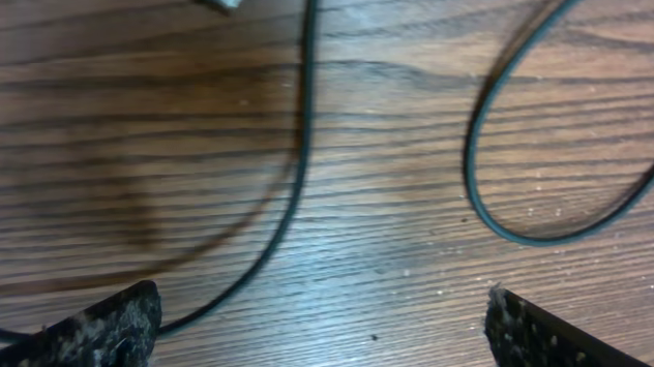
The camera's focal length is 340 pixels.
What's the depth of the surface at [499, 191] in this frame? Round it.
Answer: 0.12 m
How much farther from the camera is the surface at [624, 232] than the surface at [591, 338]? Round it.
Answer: 0.08 m
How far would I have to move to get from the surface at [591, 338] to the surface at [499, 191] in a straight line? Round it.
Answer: 0.07 m
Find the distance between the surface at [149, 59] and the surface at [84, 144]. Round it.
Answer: 0.03 m
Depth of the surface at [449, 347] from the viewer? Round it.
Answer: 0.15 m
